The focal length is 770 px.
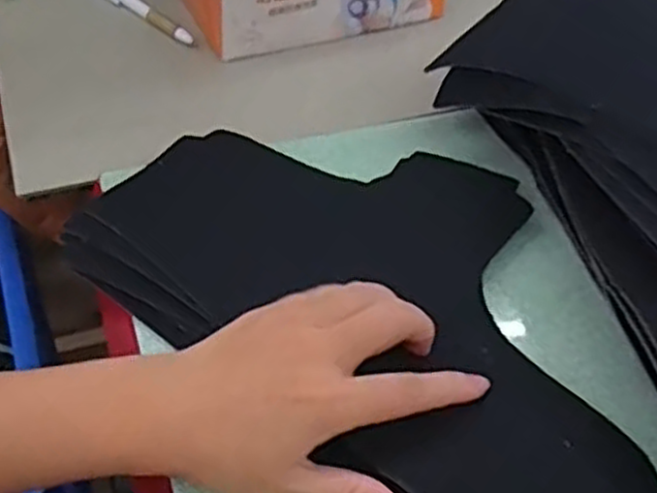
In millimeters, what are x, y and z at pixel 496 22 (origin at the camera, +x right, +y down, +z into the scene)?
(106, -143, 503)

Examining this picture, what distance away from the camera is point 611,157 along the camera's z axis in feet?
1.289

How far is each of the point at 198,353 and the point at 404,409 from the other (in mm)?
92

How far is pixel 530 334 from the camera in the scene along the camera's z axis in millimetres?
402

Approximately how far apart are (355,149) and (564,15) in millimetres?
152

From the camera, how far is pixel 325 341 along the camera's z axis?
0.329 m

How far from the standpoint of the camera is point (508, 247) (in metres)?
0.445

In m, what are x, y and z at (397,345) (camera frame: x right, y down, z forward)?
(0.029, 0.043, 0.340)

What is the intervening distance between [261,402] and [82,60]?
0.343 metres

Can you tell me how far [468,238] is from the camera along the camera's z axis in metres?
0.488

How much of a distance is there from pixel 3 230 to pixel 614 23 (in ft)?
1.647

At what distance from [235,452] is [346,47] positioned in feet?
1.219

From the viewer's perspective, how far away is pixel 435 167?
18.90 inches

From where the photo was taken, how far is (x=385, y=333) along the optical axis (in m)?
0.336

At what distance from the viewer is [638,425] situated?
378 mm

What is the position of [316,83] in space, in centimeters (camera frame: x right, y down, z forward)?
(-1.0, -12.6, 59.7)

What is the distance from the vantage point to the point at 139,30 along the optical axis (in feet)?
1.885
